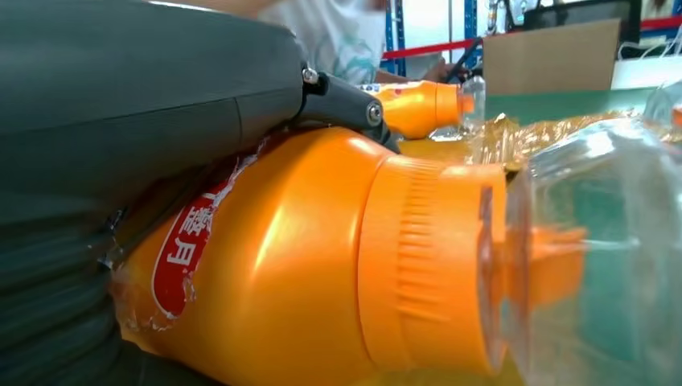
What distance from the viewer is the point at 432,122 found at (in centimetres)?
44.8

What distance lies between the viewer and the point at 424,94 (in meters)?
0.440
